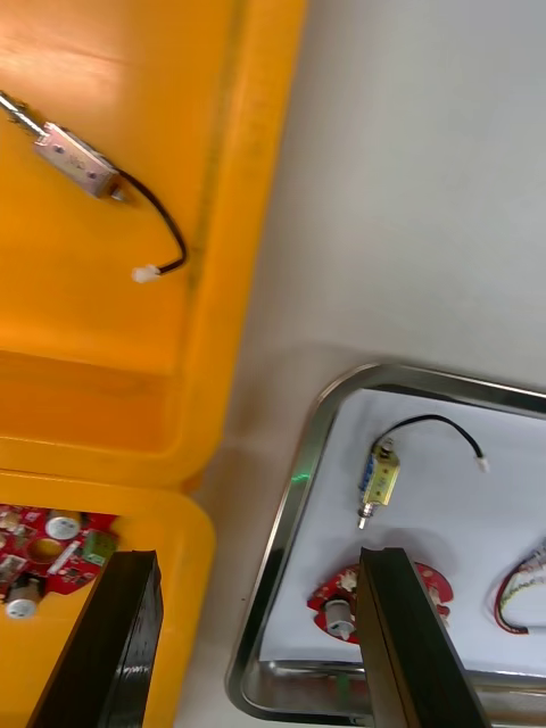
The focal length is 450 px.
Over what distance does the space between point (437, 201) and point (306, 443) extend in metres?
0.136

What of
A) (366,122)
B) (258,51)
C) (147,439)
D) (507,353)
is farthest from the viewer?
(507,353)

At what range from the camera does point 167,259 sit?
0.212 meters

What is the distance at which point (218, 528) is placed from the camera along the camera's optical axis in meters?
0.269

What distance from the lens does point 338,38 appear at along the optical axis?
18.8cm

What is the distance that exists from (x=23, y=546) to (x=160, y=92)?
0.242 metres

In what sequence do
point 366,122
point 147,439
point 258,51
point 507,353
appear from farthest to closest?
point 507,353 > point 366,122 > point 147,439 > point 258,51

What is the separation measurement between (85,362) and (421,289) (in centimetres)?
17.5

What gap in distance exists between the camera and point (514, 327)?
0.799 ft

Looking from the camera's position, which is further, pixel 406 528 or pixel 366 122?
pixel 406 528

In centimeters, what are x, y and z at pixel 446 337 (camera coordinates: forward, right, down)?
(24.1, 10.0, -0.8)

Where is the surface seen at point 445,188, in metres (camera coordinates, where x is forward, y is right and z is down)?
(0.214, 0.088, -0.079)

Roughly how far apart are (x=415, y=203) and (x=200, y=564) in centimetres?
19.4

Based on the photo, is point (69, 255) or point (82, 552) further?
point (82, 552)

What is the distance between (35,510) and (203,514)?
0.110 meters

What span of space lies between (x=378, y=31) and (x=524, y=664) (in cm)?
43.6

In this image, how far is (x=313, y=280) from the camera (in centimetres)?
22.3

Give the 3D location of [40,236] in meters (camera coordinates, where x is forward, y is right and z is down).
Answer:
(0.202, -0.101, -0.053)

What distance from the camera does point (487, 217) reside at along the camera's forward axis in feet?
0.726

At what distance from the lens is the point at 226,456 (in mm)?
253

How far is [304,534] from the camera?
0.898ft

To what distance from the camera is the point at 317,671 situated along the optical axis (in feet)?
1.025

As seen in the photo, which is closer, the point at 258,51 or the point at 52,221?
the point at 258,51
